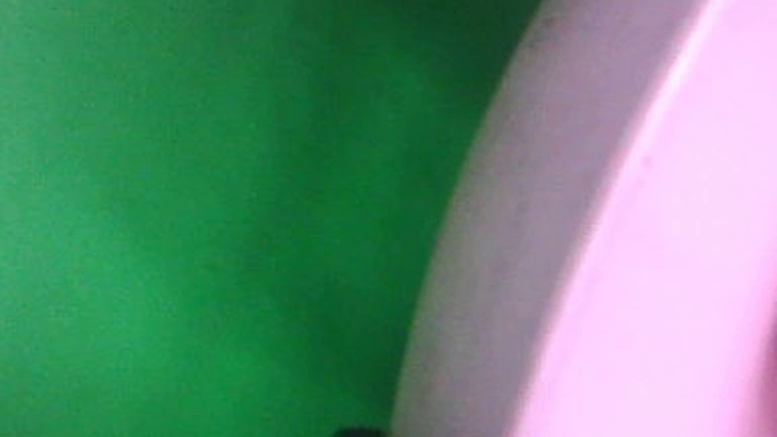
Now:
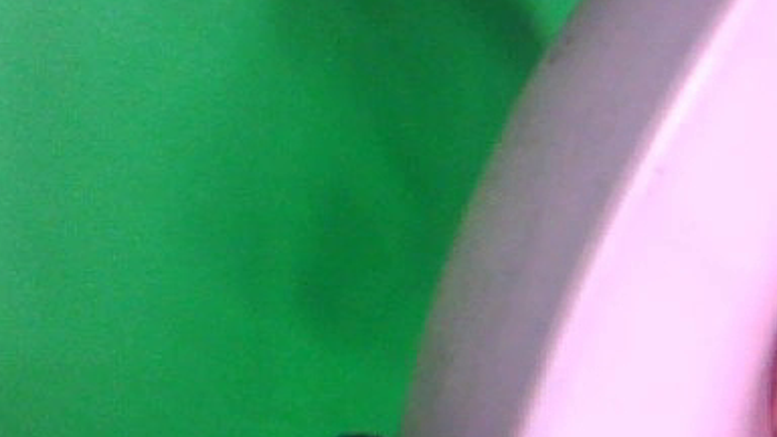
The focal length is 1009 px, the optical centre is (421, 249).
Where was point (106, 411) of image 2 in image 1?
out of view
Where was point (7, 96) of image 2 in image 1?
out of view
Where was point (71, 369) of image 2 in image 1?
out of view
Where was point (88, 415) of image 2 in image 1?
out of view
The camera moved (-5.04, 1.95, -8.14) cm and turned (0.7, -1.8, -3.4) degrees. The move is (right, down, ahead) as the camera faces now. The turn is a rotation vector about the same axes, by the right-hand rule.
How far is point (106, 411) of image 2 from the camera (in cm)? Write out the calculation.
In image 1: out of view, so can't triangulate
Estimated depth ~ 21.9 cm
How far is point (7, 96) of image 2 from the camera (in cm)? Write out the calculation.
In image 1: out of view, so can't triangulate
Estimated depth ~ 18.3 cm
